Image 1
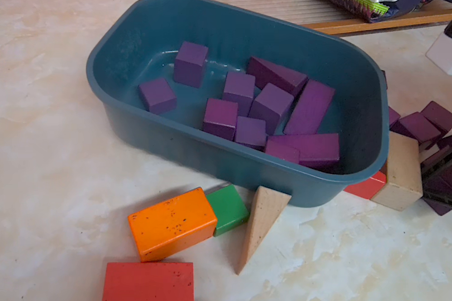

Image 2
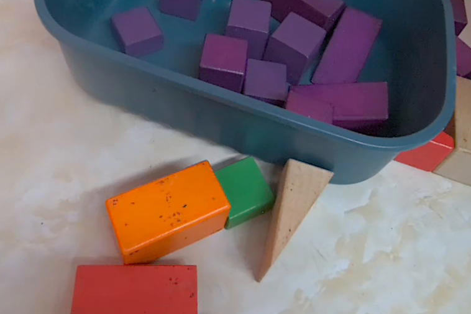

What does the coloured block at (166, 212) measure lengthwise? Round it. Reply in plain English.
Physically, the coloured block at (166, 212) is about 6 cm in length.

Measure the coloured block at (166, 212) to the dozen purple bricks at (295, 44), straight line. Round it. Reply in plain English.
The segment joining the coloured block at (166, 212) and the dozen purple bricks at (295, 44) has a length of 14 cm.

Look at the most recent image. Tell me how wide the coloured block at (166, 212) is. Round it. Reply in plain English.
Side to side, the width of the coloured block at (166, 212) is about 4 cm.

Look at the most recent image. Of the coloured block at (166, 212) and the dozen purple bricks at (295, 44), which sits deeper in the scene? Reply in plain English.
Of the coloured block at (166, 212) and the dozen purple bricks at (295, 44), the more distant from the viewpoint is the dozen purple bricks.

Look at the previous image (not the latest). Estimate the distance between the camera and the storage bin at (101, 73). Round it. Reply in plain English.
The camera sees the storage bin at (101, 73) at a depth of 26 cm.

